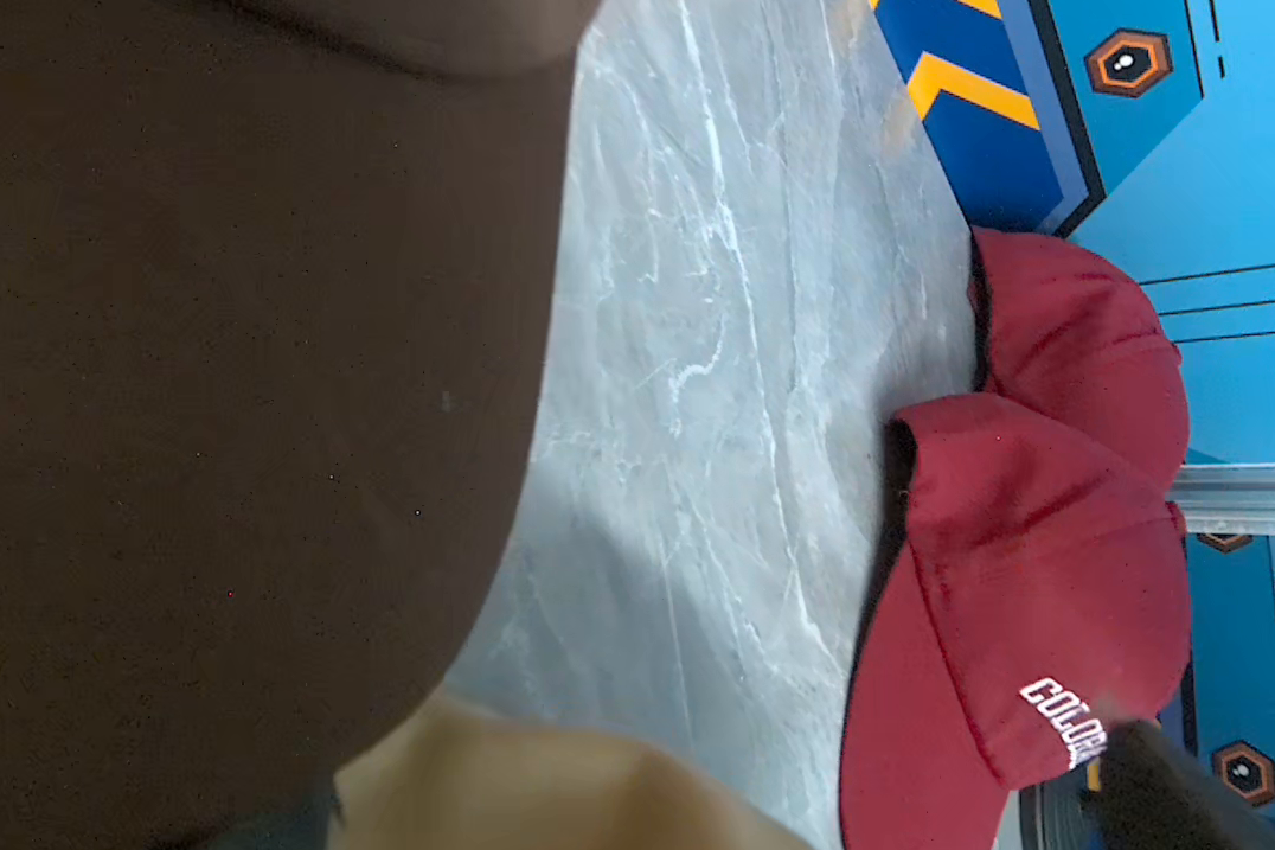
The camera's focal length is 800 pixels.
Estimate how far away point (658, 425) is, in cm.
25.0
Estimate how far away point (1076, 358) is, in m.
0.486
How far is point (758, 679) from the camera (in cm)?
28.0
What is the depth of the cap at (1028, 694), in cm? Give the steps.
True span: about 13.3 cm
Opposite edges: (857, 664), (1152, 716)
Span in the image = sqrt((1152 - 857)^2 + (716 - 664)^2) = 300 px
Depth = focal length * true span / span in the image = 800 * 13.3 / 300 = 35.5 cm
